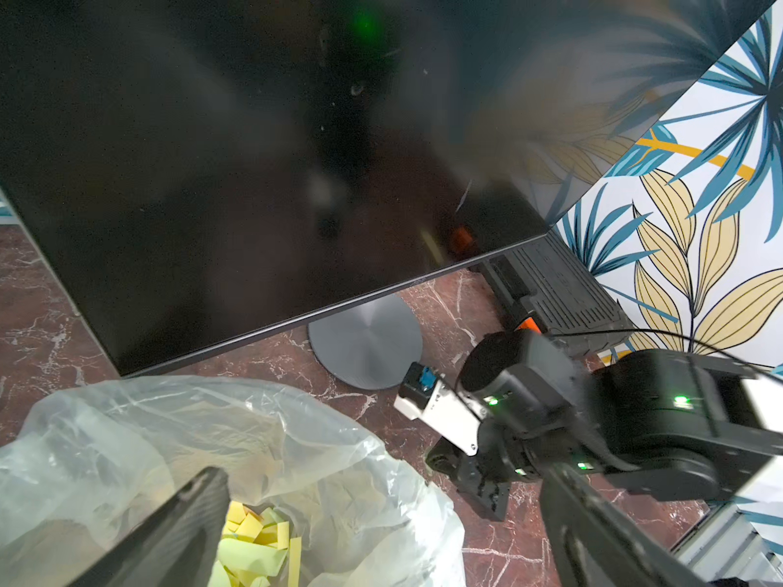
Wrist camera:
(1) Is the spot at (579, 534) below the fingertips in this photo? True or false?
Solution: True
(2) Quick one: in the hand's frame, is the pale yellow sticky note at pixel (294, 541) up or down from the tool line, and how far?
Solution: 23.3 centimetres down
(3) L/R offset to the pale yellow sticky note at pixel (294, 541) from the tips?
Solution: 8.0 centimetres to the left
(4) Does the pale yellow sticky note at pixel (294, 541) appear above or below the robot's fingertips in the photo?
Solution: Below
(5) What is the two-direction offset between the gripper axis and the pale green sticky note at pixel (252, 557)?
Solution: 12.0 centimetres to the left / 24.9 centimetres down
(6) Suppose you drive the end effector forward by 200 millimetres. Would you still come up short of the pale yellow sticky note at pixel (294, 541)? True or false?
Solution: False
